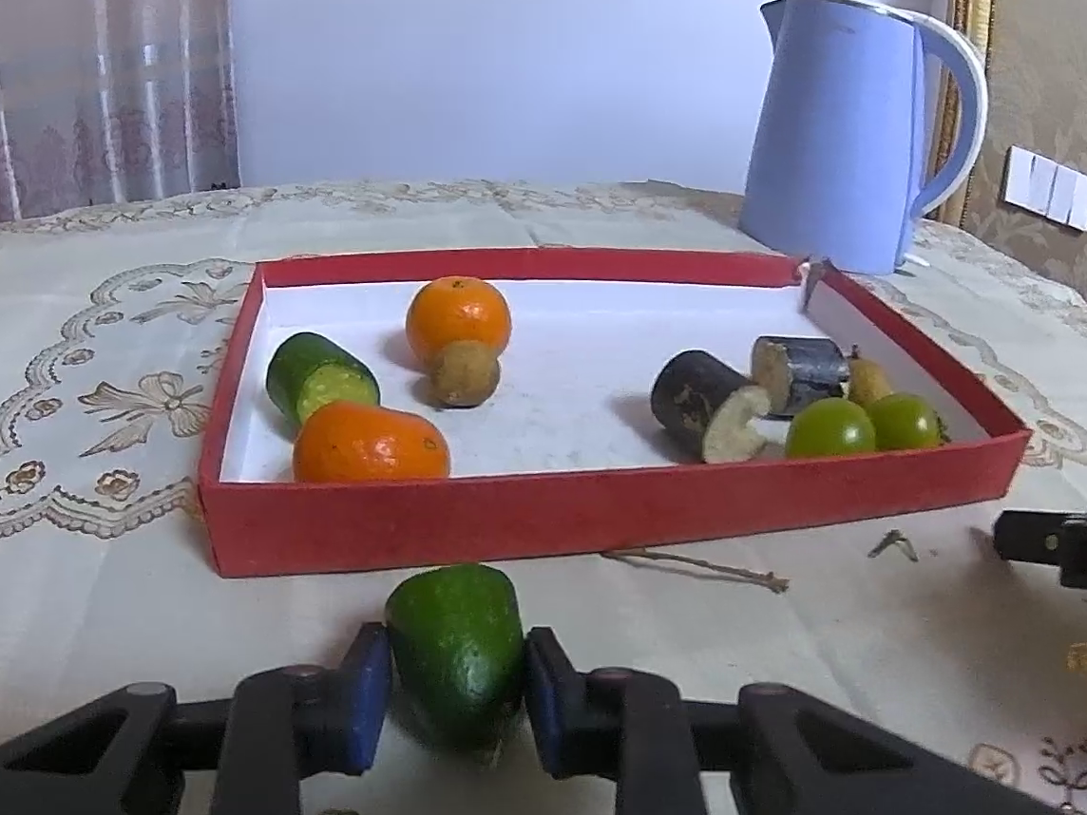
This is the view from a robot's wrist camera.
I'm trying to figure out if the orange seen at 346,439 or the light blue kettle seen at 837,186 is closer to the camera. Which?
The orange
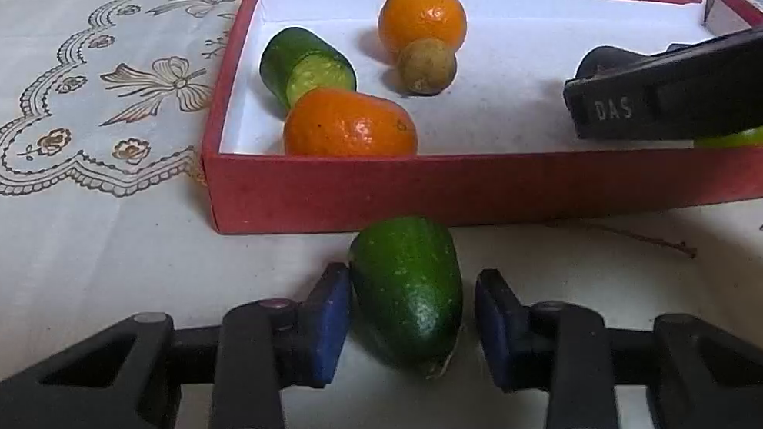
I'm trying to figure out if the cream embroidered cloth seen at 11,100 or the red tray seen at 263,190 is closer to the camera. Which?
The red tray
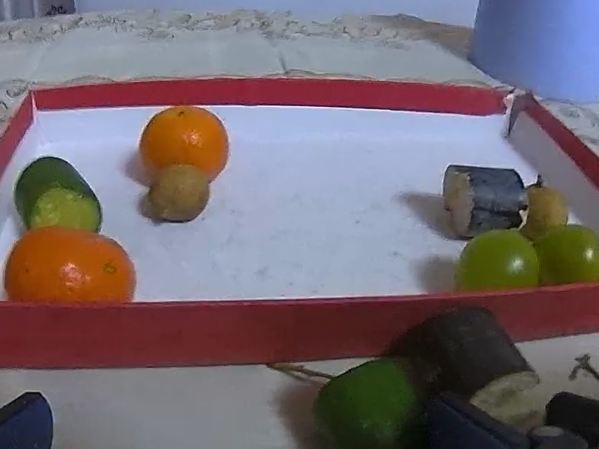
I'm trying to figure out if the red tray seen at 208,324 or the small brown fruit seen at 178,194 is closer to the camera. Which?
The red tray
